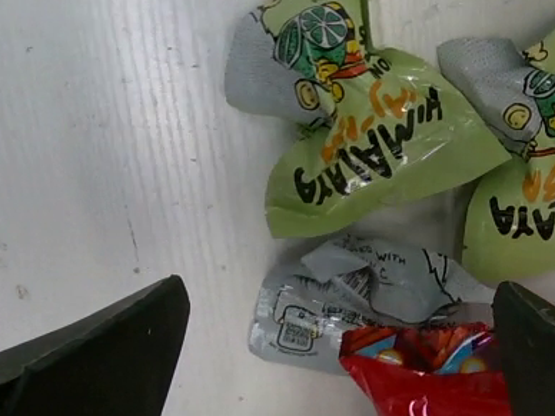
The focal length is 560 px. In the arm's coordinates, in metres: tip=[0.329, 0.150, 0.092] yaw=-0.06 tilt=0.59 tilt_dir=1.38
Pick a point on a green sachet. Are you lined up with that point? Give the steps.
Green sachet: pixel (392, 136)
Spot straight below the gripper: (334, 247)
Error right in the image ~ 0.021 m
Error up in the image ~ 0.033 m
Image right, in the arm's axes = (cos(yaw), sin(yaw)) = (cos(-0.06), sin(-0.06)) = (0.998, -0.060)
Image up, in the arm's axes = (-sin(yaw), cos(yaw)) = (0.060, 0.998)
Move = error right * image right + error up * image up = 0.021 * (0.998, -0.060) + 0.033 * (0.060, 0.998) = (0.023, 0.032) m
Goal = tip + move = (0.329, 0.150) + (0.023, 0.032) = (0.352, 0.182) m
Distance to move = sqrt(0.023**2 + 0.032**2) = 0.039 m
Lined up (within 0.02 m)? 0.039 >= 0.02, so no
